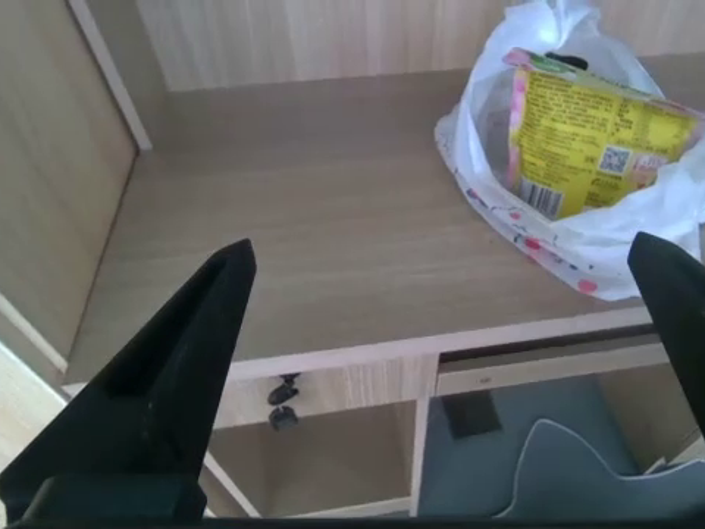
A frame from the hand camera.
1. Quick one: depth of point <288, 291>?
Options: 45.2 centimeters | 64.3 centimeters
45.2 centimeters
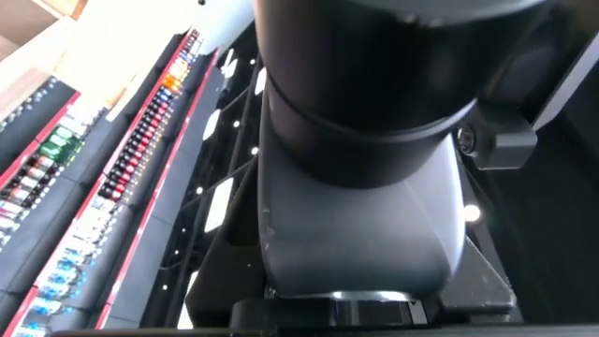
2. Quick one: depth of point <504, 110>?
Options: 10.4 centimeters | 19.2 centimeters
19.2 centimeters
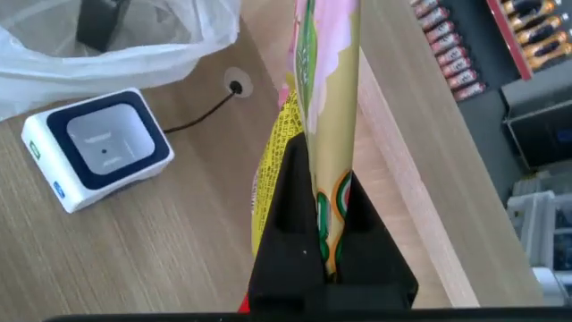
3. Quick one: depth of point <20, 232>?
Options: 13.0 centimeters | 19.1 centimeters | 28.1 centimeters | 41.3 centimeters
28.1 centimeters
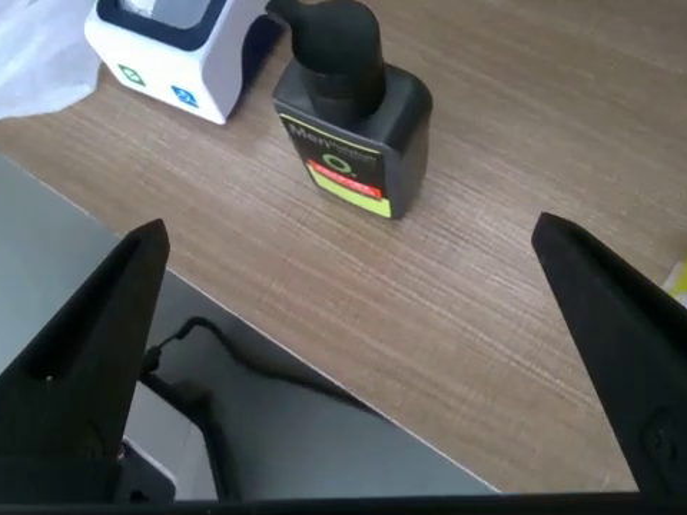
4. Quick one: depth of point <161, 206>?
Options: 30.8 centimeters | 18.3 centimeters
30.8 centimeters
